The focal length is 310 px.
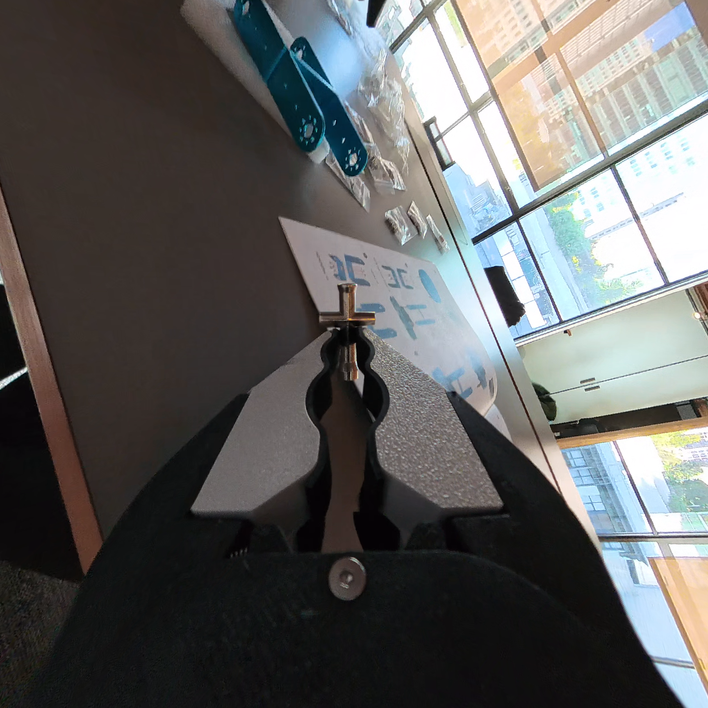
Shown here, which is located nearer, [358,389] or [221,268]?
[221,268]

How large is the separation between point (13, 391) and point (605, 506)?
169.59 inches

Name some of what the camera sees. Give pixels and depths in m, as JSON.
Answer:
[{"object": "teal bracket", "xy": [298, 90], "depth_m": 0.213}, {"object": "small silver cross-shaped wrench", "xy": [346, 315], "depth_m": 0.144}, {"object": "foam", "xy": [211, 21], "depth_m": 0.203}]

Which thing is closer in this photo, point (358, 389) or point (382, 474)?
point (382, 474)

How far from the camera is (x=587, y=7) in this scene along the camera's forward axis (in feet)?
8.838

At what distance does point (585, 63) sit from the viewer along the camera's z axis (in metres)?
2.757

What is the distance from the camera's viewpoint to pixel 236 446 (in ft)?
0.255

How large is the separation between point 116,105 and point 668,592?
448.6 cm

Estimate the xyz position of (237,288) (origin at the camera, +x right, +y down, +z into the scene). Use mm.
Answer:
(-57, -32, 155)

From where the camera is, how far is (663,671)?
3021 mm

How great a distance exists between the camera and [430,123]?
2.556 m

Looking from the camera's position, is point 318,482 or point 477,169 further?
point 477,169

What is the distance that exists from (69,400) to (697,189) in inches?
154.92

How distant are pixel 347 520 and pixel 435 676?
4.91 inches

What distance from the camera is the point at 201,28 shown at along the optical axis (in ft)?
0.665

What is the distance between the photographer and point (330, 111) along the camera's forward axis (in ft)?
0.856

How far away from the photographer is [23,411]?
417 mm

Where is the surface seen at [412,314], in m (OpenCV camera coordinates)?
(0.056, -0.038, 0.302)
